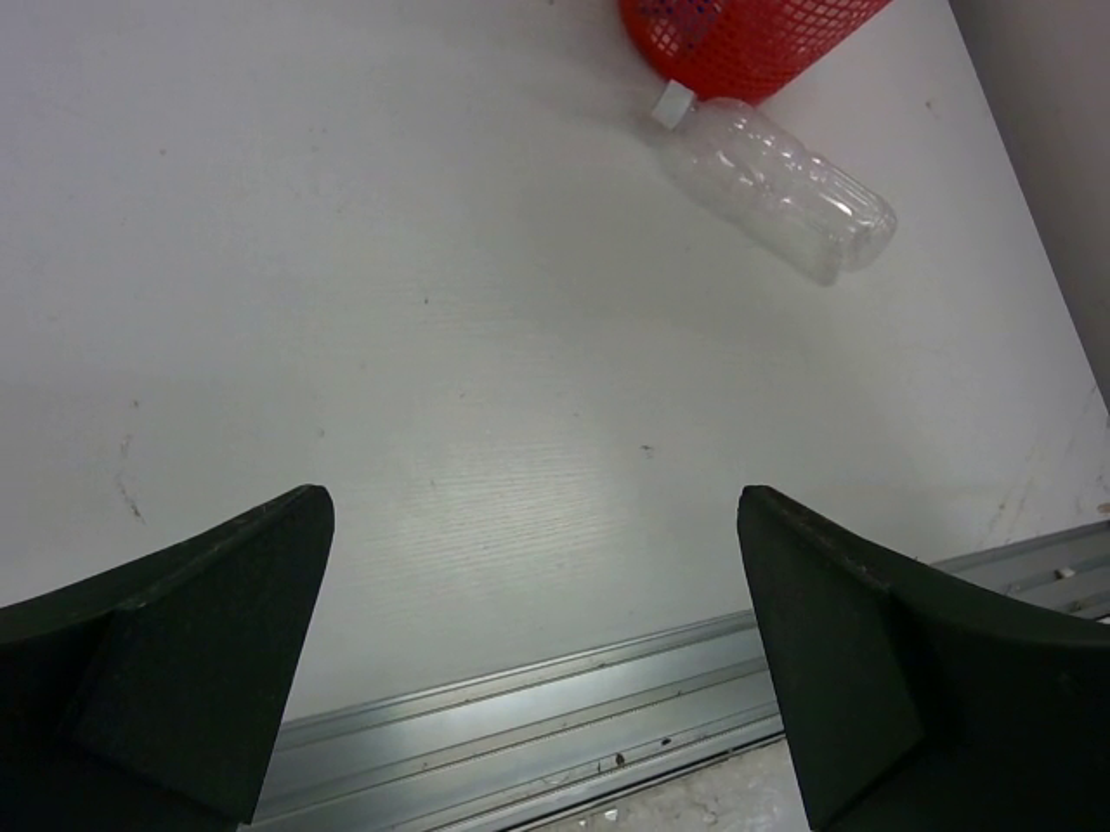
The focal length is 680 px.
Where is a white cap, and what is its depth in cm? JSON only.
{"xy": [672, 106], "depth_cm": 50.5}
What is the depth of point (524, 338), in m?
0.432
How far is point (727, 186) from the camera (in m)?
0.525
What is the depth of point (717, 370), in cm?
48.3
